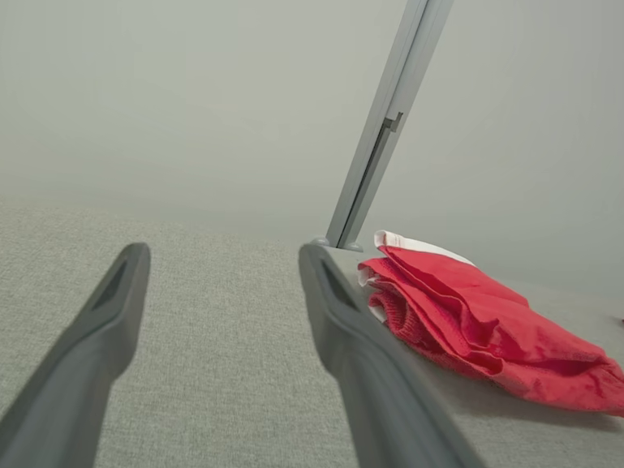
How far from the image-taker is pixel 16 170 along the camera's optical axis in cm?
64.7

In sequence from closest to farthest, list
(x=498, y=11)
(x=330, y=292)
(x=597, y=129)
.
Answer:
(x=330, y=292), (x=498, y=11), (x=597, y=129)

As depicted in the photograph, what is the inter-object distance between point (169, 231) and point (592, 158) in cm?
79.1

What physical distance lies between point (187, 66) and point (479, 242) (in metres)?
0.657

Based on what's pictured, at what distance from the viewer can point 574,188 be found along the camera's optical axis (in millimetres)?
843

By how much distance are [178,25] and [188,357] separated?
552 millimetres

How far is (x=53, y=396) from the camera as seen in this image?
5.6 cm

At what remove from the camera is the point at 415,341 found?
321 mm

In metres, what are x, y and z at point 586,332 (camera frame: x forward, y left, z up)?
(0.470, -0.286, -0.103)

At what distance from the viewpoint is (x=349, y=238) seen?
0.832 metres

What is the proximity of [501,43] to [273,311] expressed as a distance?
2.046 feet

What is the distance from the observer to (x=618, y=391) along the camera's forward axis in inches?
12.06

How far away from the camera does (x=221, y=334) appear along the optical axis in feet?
0.932

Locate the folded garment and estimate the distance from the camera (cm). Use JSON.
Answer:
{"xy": [490, 329], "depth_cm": 30.3}

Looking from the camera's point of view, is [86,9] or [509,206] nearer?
[86,9]

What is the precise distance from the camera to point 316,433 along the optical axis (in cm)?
23.8

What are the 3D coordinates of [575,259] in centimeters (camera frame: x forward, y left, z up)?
(92.3, -54.0, -5.3)

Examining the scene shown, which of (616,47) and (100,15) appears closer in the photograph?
(100,15)
